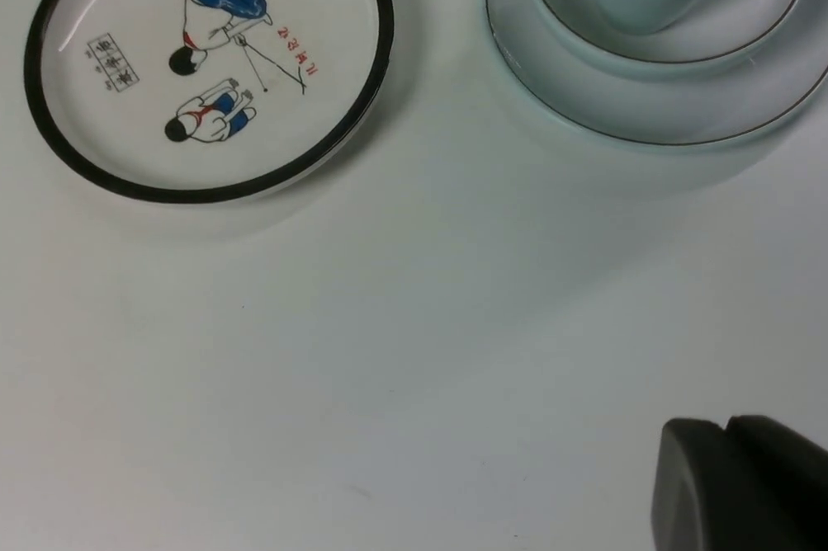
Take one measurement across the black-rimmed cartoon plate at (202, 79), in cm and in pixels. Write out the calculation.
Actual size: about 18.2 cm
Edge pixels: (26, 91), (377, 91)
Size in pixels = 377 - 26 = 351 px
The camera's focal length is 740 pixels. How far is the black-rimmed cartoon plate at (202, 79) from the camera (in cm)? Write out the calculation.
Depth = focal length * actual size / size in pixels = 740 * 18.2 / 351 = 38.4 cm
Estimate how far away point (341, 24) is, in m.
0.392
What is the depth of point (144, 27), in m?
0.405
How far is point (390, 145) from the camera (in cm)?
38.2
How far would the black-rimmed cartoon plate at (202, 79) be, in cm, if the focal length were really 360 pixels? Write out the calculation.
Depth = focal length * actual size / size in pixels = 360 * 18.2 / 351 = 18.7 cm
